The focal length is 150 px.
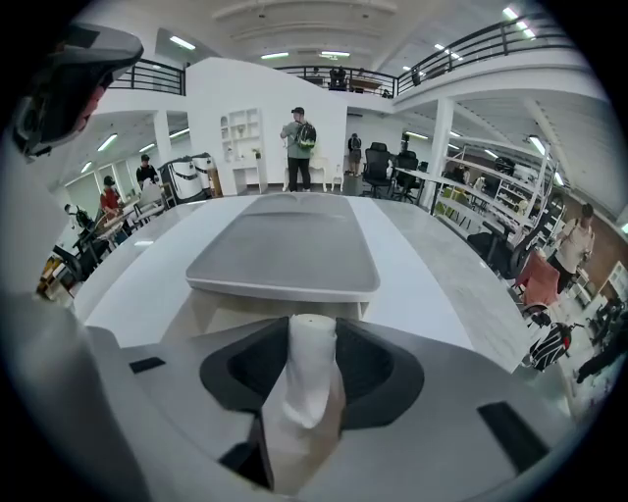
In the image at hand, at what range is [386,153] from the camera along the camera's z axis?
8.123 feet

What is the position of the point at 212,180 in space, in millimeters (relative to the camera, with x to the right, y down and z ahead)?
(-2309, -1529, 2791)

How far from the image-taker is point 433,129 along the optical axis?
11.854 ft

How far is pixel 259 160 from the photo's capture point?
2.910 m

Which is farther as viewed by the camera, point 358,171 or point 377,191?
point 358,171

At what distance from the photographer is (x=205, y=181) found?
2794 mm

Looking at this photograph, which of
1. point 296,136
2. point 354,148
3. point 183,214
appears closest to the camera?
point 183,214

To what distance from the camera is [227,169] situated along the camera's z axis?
2794 mm

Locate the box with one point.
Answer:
[217, 315]

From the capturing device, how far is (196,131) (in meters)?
2.477

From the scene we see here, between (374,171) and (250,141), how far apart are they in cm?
278.3

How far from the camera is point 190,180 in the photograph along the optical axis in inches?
92.25

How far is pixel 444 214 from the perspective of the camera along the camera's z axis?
8.812 ft

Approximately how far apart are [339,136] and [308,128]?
38.08 inches

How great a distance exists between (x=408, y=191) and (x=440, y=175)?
2.436ft

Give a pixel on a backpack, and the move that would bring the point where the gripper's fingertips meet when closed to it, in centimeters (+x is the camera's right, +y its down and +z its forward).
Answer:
(306, 133), offset (-13.6, -203.6, 208.2)

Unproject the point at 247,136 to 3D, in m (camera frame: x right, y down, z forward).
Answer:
(-1.507, -2.515, 2.704)

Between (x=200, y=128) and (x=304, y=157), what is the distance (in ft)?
9.291

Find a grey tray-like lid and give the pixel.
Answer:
(286, 258)

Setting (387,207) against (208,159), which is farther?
(208,159)
